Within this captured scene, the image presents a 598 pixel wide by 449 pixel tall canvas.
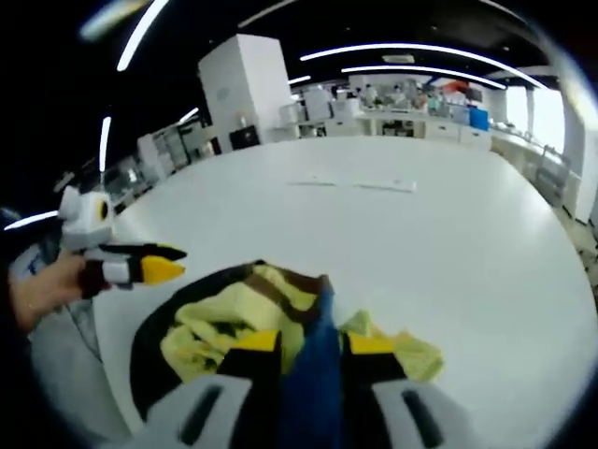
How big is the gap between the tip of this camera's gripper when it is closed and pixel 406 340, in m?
0.084

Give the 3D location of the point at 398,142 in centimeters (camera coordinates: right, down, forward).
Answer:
(36.7, -39.6, 66.6)

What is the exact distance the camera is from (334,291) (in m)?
0.204

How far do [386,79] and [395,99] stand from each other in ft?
4.420

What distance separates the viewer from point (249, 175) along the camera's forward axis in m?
0.622

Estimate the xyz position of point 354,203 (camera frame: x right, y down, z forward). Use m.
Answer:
(0.084, -0.066, 0.344)

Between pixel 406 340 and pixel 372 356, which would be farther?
pixel 406 340

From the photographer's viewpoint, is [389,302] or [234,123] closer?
[389,302]

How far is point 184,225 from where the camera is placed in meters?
0.425

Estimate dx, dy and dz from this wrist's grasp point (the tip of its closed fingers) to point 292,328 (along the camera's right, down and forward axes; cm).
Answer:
(-2.3, 1.4, 1.4)

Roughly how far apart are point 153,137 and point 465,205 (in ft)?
22.132

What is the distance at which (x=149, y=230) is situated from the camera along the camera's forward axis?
48.2cm

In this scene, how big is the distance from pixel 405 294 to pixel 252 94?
9.480 ft

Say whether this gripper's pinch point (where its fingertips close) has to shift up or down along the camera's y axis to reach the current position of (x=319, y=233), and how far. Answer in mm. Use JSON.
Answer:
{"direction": "up", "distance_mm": 65}

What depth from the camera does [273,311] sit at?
0.149m

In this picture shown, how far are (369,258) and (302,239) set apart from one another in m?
0.104

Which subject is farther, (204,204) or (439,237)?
(204,204)

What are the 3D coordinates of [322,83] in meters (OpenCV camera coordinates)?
(0.521, -5.582, 5.358)

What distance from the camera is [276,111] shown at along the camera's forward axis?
2492 mm

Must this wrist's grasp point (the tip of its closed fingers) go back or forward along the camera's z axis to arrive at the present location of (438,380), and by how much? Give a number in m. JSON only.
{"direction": "back", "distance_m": 0.024}

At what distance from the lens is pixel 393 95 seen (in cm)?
399.6

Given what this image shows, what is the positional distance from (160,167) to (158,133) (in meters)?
1.127

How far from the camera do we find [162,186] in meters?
1.074

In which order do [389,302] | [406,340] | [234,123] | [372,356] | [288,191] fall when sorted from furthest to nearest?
[234,123] > [288,191] > [389,302] > [406,340] > [372,356]

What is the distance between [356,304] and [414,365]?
8.6 cm

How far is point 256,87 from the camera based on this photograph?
6.756 feet

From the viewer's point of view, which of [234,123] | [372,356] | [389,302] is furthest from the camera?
[234,123]
